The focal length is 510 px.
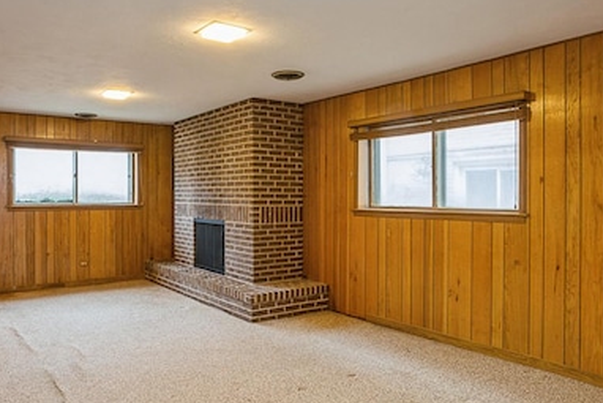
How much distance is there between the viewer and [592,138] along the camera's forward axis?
11.0 feet

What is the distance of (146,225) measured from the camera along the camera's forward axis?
280 inches

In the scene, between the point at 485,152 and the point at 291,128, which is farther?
the point at 291,128

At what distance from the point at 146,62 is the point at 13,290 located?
12.9 feet

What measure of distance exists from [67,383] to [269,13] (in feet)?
8.44

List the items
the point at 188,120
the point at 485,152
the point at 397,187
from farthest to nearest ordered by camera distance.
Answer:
1. the point at 188,120
2. the point at 397,187
3. the point at 485,152

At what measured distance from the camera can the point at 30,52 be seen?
11.6 feet

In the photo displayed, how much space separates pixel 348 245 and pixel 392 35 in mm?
2353

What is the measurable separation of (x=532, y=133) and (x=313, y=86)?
1.96m

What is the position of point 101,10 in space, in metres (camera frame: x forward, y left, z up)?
(2.75, 1.10, 1.05)

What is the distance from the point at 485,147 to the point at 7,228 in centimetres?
548

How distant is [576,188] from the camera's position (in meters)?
3.42

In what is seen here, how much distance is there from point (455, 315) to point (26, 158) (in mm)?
5374

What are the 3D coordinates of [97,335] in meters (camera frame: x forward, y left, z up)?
(4.21, 1.73, -1.13)

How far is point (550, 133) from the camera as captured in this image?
357cm

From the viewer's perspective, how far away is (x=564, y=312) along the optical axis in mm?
3499

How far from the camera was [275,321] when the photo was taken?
482 cm

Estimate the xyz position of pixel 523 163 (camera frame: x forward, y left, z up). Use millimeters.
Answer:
(3731, -1566, 268)

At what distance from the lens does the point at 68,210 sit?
6507mm

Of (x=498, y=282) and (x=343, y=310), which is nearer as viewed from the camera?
(x=498, y=282)

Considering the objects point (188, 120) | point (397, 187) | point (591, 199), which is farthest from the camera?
point (188, 120)

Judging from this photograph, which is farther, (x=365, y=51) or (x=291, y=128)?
(x=291, y=128)

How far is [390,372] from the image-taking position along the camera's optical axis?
137 inches
